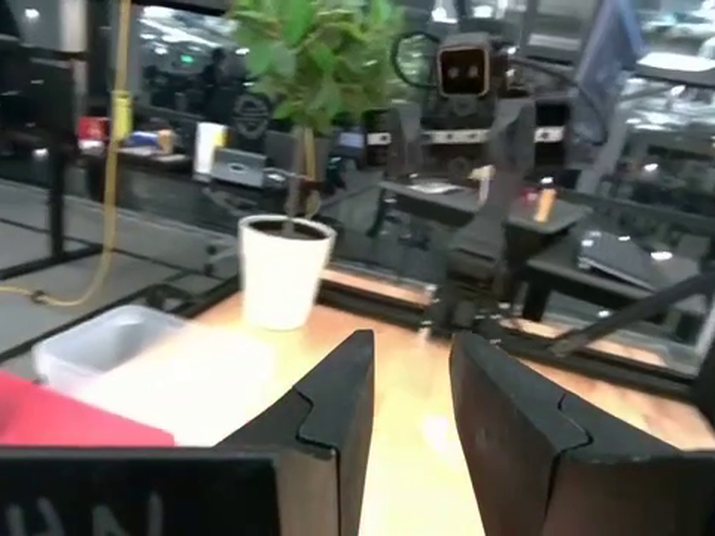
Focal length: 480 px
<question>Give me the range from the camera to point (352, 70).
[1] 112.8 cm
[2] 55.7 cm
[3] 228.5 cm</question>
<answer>2</answer>
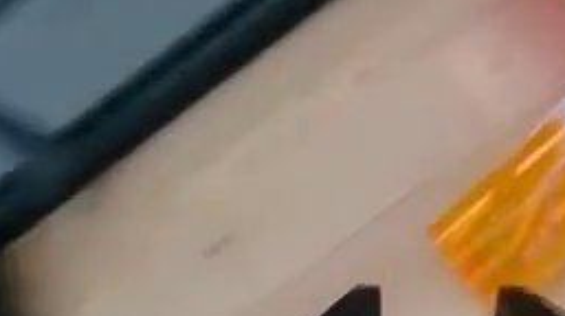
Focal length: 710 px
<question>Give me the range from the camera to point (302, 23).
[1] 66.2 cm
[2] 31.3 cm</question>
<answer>2</answer>
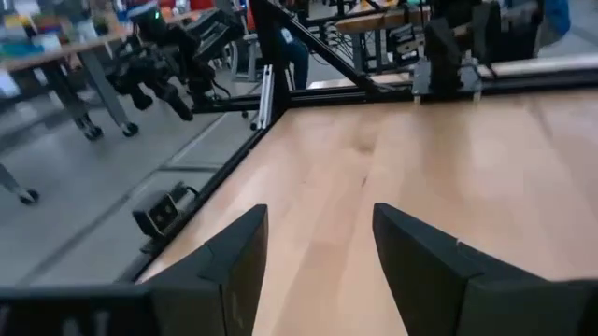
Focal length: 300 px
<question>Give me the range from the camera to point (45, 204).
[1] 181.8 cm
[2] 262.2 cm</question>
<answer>2</answer>
